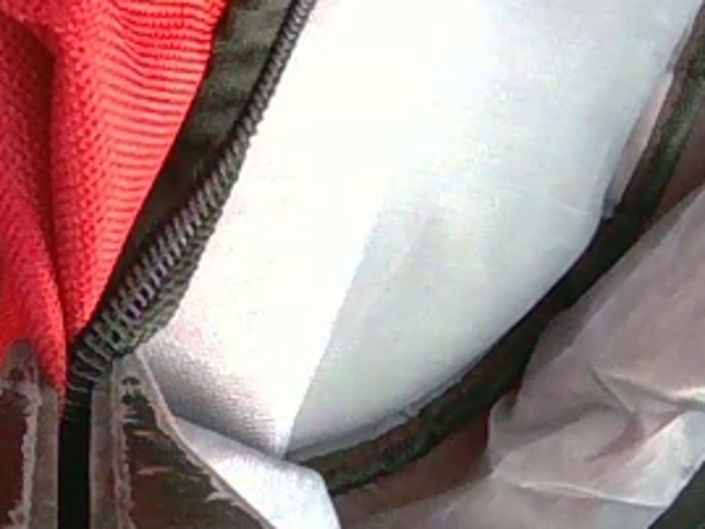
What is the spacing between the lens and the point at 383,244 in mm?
304

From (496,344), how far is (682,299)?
0.179ft

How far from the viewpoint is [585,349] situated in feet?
1.21

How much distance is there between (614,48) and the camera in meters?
0.34

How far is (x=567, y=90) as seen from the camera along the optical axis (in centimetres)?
33.1

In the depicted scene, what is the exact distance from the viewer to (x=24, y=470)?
0.312 feet

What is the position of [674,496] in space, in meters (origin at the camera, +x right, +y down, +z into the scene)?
(0.086, 0.064, 0.345)

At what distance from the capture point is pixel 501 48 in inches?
11.98

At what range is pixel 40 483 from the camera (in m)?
0.09

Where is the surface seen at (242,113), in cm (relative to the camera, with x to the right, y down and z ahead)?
(-1.3, -1.8, 13.4)

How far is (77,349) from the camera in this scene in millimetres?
126

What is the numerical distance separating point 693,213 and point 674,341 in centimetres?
4.3

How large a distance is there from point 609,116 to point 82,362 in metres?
0.26

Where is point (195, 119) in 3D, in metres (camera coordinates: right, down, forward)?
(-0.019, -0.017, 0.132)

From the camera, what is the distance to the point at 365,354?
1.055ft
